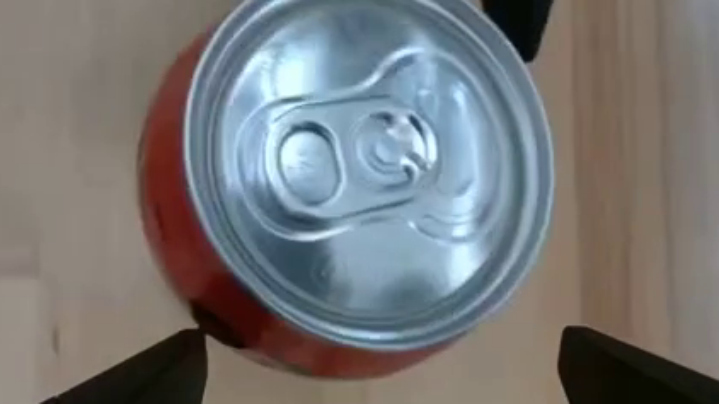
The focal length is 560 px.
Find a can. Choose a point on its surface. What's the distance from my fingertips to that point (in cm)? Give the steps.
Where the fingertips would meet: at (394, 347), depth ≈ 10.9 cm
Can: at (348, 157), depth ≈ 8.9 cm
Forward = object depth − fingertip depth = 8.9 − 10.9 = -2.0 cm
Right of the fingertips ≈ -0.9 cm
Down from the fingertips ≈ -3.4 cm
Straight-line distance = √(forward² + right² + down²) = √((-2.0)² + (-0.9)² + (-3.4)²) = 4.0 cm
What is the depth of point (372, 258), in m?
0.089
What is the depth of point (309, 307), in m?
0.085
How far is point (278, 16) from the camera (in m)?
0.088
